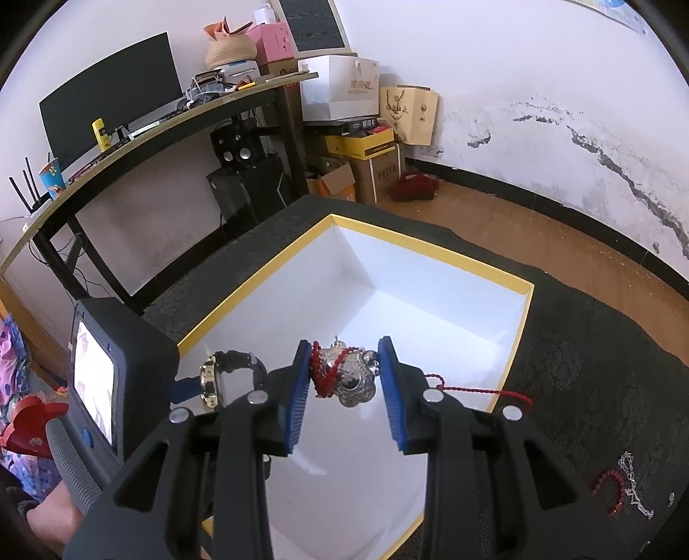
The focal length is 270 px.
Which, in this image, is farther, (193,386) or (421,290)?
(421,290)

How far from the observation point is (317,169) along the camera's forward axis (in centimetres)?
128.1

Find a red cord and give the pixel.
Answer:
(327, 381)

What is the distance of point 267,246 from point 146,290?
3.592 ft

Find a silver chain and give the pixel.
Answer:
[632, 490]

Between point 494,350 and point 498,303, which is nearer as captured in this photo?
point 498,303

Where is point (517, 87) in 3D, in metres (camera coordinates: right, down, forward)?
(0.847, -0.963, 0.818)

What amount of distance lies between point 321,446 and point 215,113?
827 millimetres

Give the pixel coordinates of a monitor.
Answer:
(112, 99)

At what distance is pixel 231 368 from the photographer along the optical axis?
0.218 meters

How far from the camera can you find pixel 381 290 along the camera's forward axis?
0.353 metres

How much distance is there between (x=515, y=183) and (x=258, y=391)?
5.233 ft

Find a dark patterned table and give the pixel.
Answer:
(603, 366)

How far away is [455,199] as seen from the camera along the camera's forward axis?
134.5 cm

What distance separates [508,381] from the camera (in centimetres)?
23.9

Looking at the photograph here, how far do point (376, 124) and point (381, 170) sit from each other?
10.05 inches

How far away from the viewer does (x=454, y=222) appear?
120.0cm

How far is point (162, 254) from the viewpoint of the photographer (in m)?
1.113

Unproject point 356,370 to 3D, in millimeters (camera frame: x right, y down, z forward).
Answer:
(5, 40, 116)

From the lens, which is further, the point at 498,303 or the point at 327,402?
the point at 327,402

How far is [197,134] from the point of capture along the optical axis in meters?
0.964
